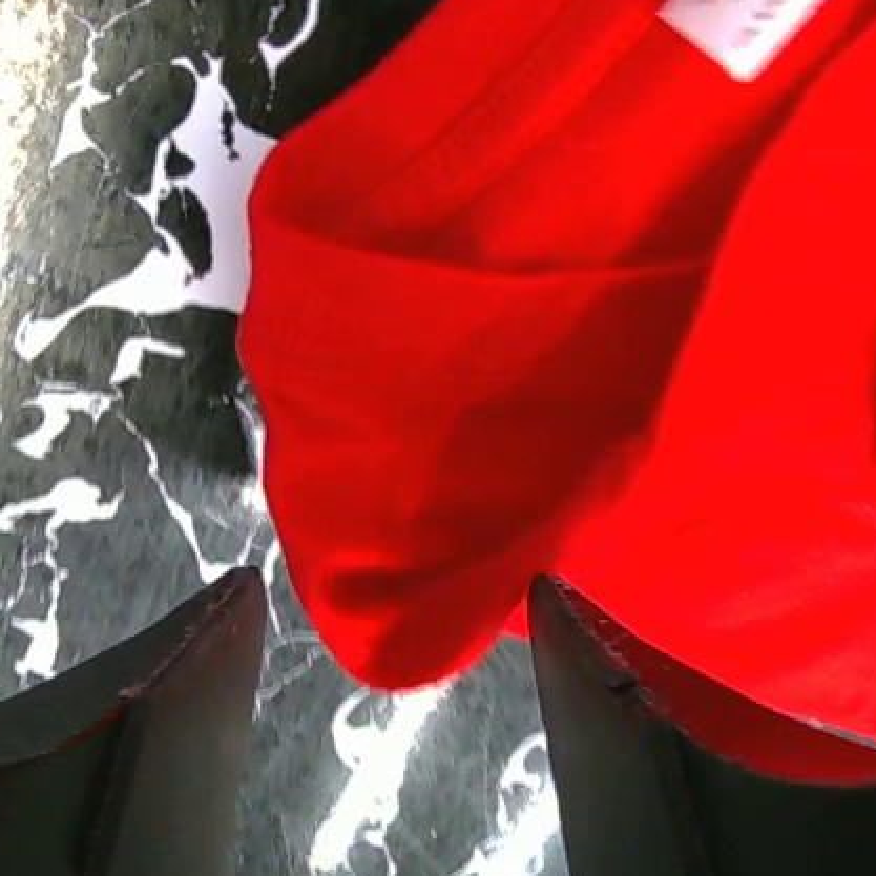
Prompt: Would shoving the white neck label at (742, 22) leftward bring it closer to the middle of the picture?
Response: Yes.

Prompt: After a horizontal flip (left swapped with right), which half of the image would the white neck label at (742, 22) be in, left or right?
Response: Left.

